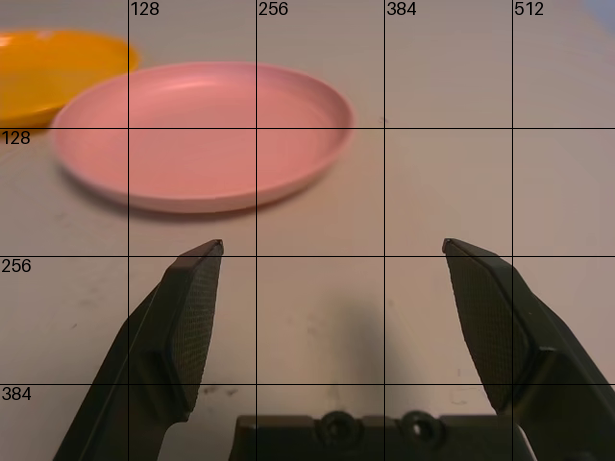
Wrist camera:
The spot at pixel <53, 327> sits 159 mm from the camera.
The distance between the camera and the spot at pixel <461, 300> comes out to 112 mm.
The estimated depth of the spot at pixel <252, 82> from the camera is 316 mm.
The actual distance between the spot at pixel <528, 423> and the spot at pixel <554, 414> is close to 9 mm.
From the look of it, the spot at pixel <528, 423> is 82 mm from the camera.
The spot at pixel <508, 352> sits 85 mm from the camera.
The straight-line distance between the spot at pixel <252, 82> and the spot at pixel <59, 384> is 257 mm.
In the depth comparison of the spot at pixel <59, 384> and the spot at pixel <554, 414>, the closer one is the spot at pixel <554, 414>.
